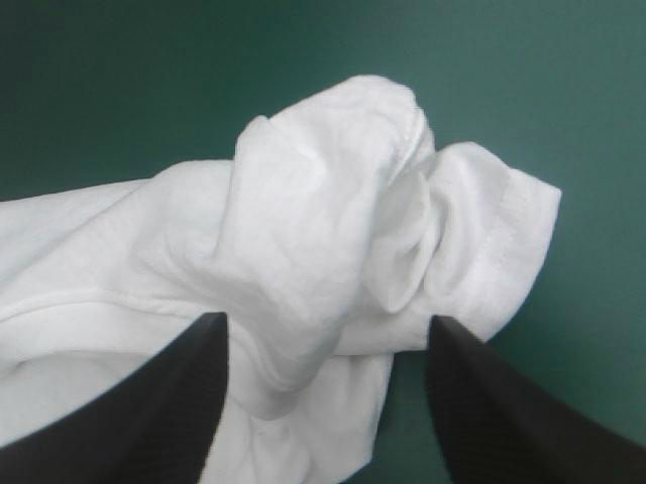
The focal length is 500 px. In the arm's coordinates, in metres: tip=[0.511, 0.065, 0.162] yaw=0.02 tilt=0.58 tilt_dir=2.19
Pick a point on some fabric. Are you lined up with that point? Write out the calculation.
Fabric: at (341, 232)
Where the gripper would land: (374, 329)
Gap right in the picture ~ 0.001 m
Gap up in the picture ~ 0.030 m
Picture right, in the arm's axes = (cos(yaw), sin(yaw)) = (cos(0.02), sin(0.02)) = (1.000, 0.020)
Picture up, in the arm's axes = (-sin(yaw), cos(yaw)) = (-0.020, 1.000)
Move = gap right * picture right + gap up * picture up = 0.001 * (1.000, 0.020) + 0.030 * (-0.020, 1.000) = (0.000, 0.030) m
Target = tip + move = (0.511, 0.065) + (0.000, 0.030) = (0.511, 0.095) m
Length of the move = sqrt(0.000**2 + 0.030**2) = 0.030 m
Lined up (within 0.02 m)? 0.030 >= 0.02, so no
